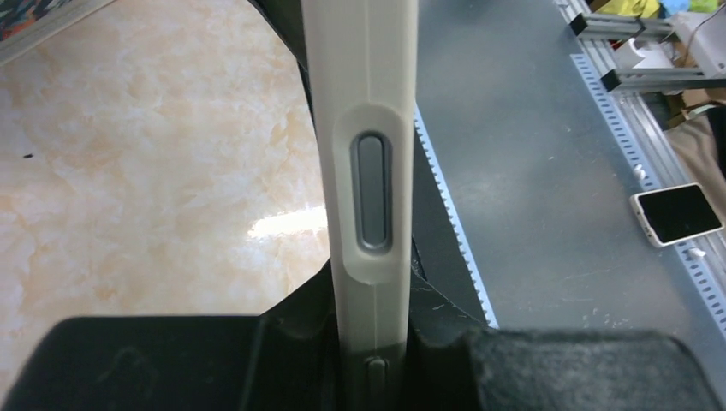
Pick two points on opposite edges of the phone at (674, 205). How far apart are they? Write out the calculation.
Real size: about 8.1 cm
Opposite edges: (669, 188), (684, 239)
Apparent size = sqrt((684 - 669)^2 + (239 - 188)^2) = 53 px
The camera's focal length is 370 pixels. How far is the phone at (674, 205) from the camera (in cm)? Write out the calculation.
Distance = focal length * real size / apparent size = 370 * 8.1 / 53 = 56.5 cm
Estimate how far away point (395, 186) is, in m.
0.061
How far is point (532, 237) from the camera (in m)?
0.453
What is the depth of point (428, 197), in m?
0.429
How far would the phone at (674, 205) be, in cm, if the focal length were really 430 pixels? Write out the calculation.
Distance = focal length * real size / apparent size = 430 * 8.1 / 53 = 65.7 cm
